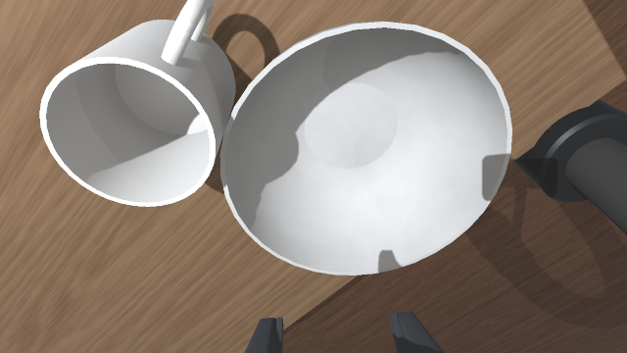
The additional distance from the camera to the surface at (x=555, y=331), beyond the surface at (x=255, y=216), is 1526 millimetres.
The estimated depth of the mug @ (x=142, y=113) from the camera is 288 millimetres.
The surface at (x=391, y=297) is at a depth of 1591 millimetres.
